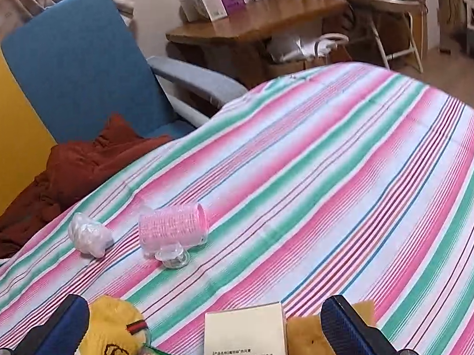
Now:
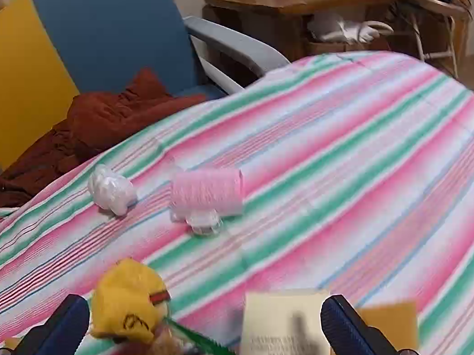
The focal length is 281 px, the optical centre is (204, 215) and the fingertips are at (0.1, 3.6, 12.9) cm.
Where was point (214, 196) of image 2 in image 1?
[177, 231]
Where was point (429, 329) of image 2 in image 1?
[396, 326]
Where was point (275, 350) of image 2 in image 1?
out of view
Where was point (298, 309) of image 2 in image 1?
[255, 323]
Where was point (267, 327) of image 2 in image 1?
[227, 341]
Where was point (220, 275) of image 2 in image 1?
[190, 302]
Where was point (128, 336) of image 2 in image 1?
out of view
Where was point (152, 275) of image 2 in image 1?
[128, 308]
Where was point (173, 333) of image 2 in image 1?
out of view
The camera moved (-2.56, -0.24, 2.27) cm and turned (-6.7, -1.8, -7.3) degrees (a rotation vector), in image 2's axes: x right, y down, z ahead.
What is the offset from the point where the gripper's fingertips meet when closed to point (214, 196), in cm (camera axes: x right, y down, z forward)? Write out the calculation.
Match in image 1: (177, 231)
Lens distortion: small
Without the rotation = (177, 231) rotated by (6.7, 1.8, 7.3) degrees = (186, 195)
Parallax in x = 186 - 214 = -28 px
Pixels from centre = 186 - 204 = -18 px
Depth = (focal length × move right - pixels from centre × move ahead) / parallax = (281 × (-2.56) - (-18) × 2.27) / (-28) = (-719.36 - (-40.86)) / (-28) = -678.5 / (-28) = 24.2 cm
Right of the camera = (x - centre x) × depth / focal length = (214 - 204) × 24.2 / 281 = 0.9 cm
Down from the camera = (y - centre y) × depth / focal length = (196 - 215) × 24.2 / 281 = -1.6 cm
Offset = (right, down, depth) - fingertips = (0.9, -1.6, 24.2) - (0.1, 3.6, 12.9) = (0.8, -5.2, 11.3) cm
If I closed now, would that point be between the fingertips? no
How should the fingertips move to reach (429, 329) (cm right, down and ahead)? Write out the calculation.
Match in image 1: (396, 326)
Lens distortion: too large to triangulate
Depth by eye ≈ 14.4 cm
Right of the camera ≈ 16.7 cm
Down from the camera ≈ 8.5 cm
Offset = (right, down, depth) - fingertips = (16.7, 8.5, 14.4) - (0.1, 3.6, 12.9) = (16.6, 4.9, 1.5) cm
If I closed now, would that point be between the fingertips? no
